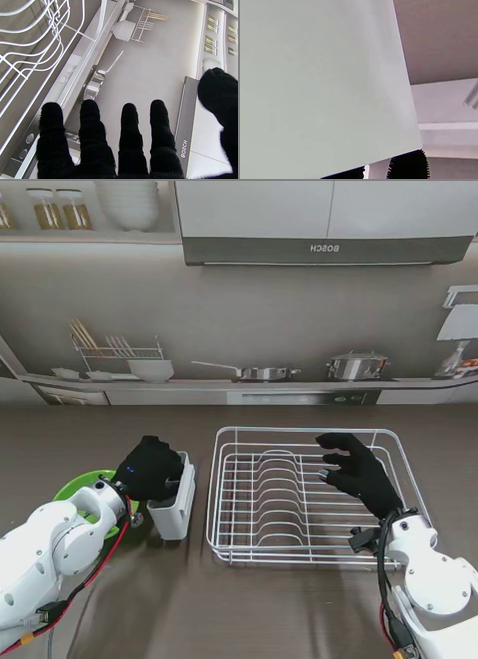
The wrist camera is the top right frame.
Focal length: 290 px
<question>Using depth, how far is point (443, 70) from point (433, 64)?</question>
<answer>0.033m or so.</answer>
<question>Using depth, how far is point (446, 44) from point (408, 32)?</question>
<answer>0.048m or so.</answer>
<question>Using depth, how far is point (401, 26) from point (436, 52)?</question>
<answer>0.076m or so.</answer>
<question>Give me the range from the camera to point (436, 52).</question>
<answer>That's 0.309m.</answer>
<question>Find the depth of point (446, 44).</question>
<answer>The depth is 0.288m.</answer>
